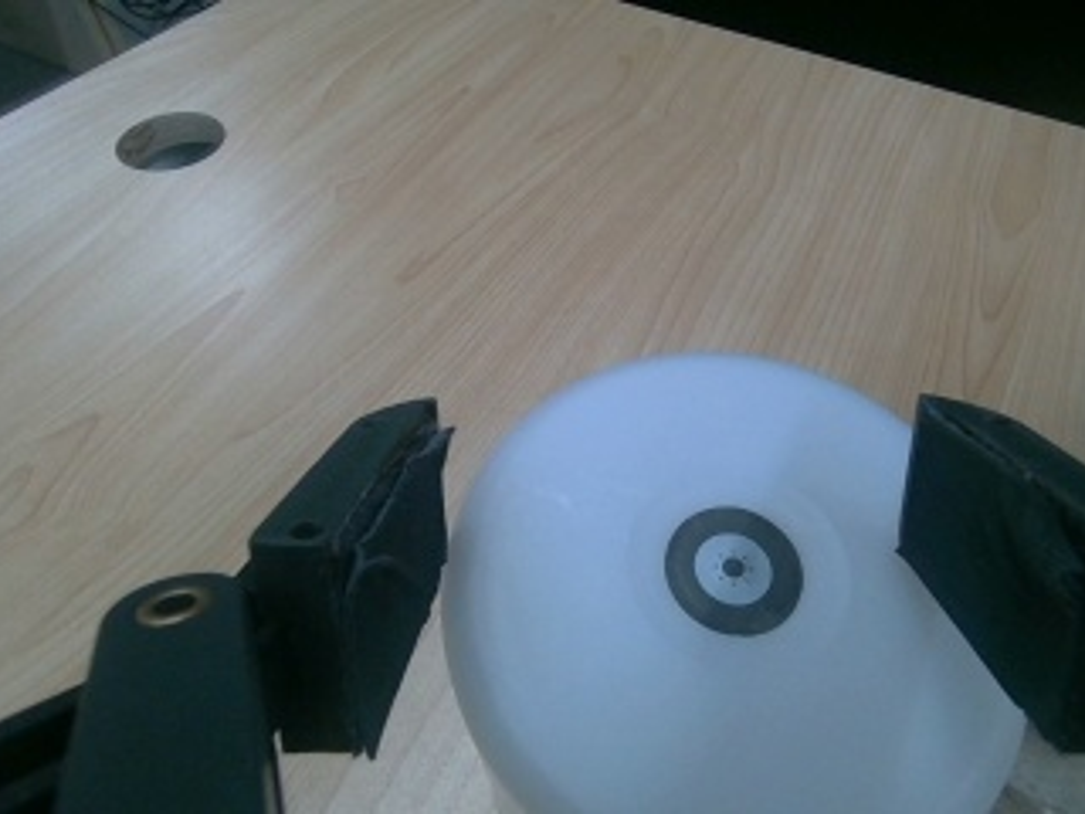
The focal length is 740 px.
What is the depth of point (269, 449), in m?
0.249
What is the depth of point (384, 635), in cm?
7.8
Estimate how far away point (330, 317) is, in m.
0.288
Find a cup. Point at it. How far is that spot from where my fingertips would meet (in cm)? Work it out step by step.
Where the fingertips would meet: at (664, 449), depth ≈ 11.2 cm
Cup: at (744, 625), depth ≈ 9.0 cm
Ahead = object depth − fingertip depth = 9.0 − 11.2 = -2.2 cm
Right of the fingertips ≈ 0.8 cm
Down from the fingertips ≈ 2.0 cm
Distance = √(ahead² + right² + down²) = √((-2.2)² + 0.8² + 2.0²) = 3.1 cm
